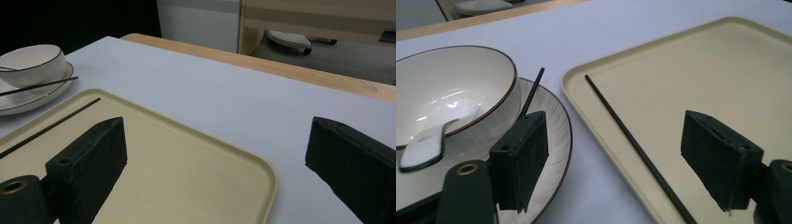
Of the white spoon at <424, 142> and the bowl at <452, 86>, which sits deeper in the scene?
The bowl

Which one is farther, camera-wise: the spot at <432, 34> or the ribbed plate at <555, 135>?
The spot at <432, 34>

How much farther into the scene does the spot at <667, 93> lie than the spot at <684, 136>?
156 millimetres

Am I right that the spot at <663, 67> is closer to the camera than the spot at <535, 40>, or not? Reply YES or NO.
YES

Report the depth value at the spot at <417, 19>.
1054 millimetres

depth of the spot at <684, 202>
165 millimetres

